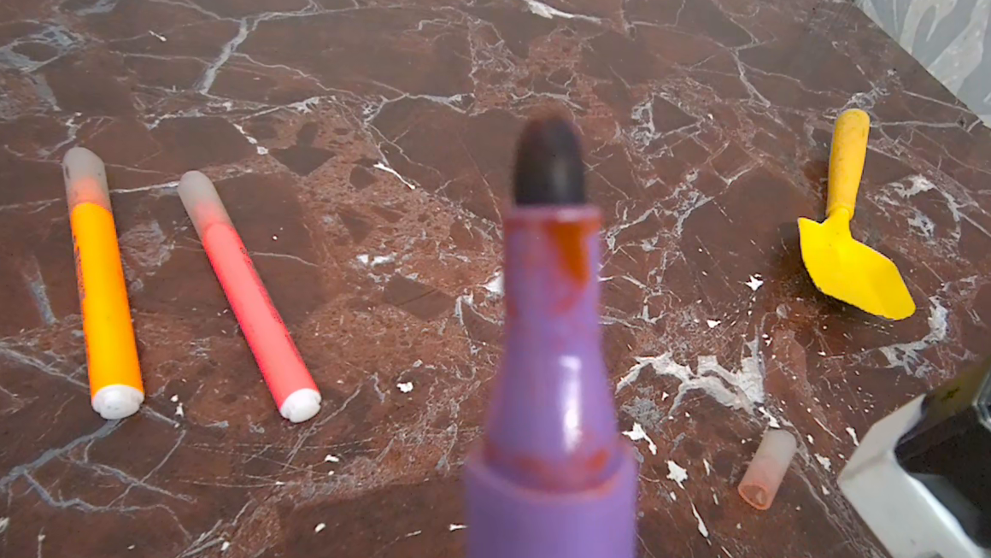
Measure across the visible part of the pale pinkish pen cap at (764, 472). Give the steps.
True size ≈ 3.7 cm
Endpoints: (750, 504), (785, 430)
Apparent size = √((785 − 750)² + (504 − 430)²) = 82 px
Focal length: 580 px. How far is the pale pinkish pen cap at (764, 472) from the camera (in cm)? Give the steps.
Depth = focal length × true size / apparent size = 580 × 3.7 / 82 = 26.2 cm
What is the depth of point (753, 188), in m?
0.410
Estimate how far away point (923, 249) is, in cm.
42.1
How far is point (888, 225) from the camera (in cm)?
42.7
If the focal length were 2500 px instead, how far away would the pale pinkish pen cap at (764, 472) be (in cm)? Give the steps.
Depth = focal length × true size / apparent size = 2500 × 3.7 / 82 = 112.8 cm
